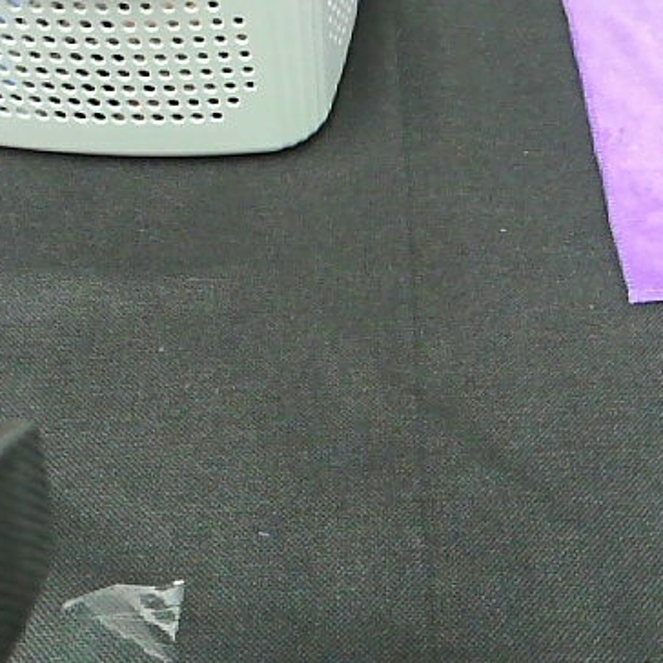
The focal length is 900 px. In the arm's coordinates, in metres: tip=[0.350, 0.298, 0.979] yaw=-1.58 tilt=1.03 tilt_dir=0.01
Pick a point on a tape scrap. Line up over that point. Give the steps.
Tape scrap: at (132, 611)
Going straight down, the gripper lands: below the image
Error right in the image ~ -0.111 m
Error up in the image ~ 0.059 m
Image right, in the arm's axes = (cos(yaw), sin(yaw)) = (cos(-1.58), sin(-1.58)) = (-0.009, -1.000)
Image up, in the arm's axes = (-sin(yaw), cos(yaw)) = (1.000, -0.009)
Move = error right * image right + error up * image up = -0.111 * (-0.009, -1.000) + 0.059 * (1.000, -0.009) = (0.060, 0.110) m
New position = tip + move = (0.350, 0.298) + (0.060, 0.110) = (0.410, 0.408) m
Length of the move = sqrt(0.060**2 + 0.110**2) = 0.125 m
Already lined up (within 0.02 m)? 0.125 >= 0.02, so no
